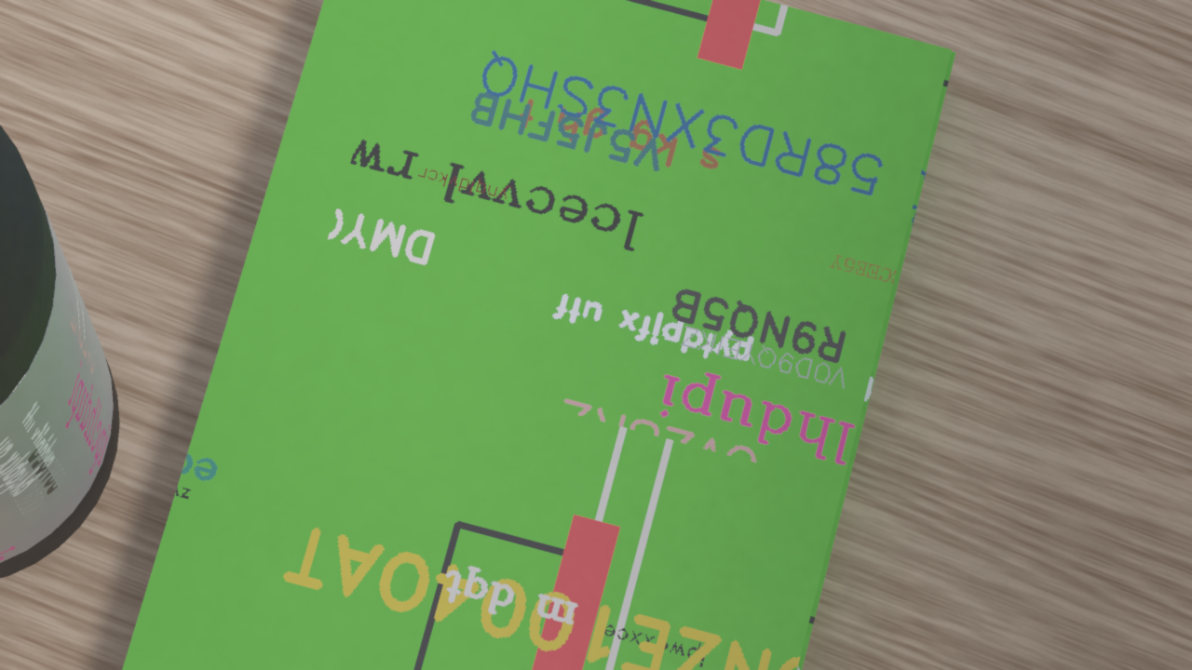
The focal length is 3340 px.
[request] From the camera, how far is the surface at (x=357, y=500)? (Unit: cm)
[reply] ~64 centimetres
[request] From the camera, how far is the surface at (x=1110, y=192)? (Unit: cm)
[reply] ~68 centimetres
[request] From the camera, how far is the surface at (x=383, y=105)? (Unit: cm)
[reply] ~66 centimetres
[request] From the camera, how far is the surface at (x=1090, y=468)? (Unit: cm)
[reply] ~67 centimetres
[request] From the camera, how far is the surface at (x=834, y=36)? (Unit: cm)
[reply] ~66 centimetres
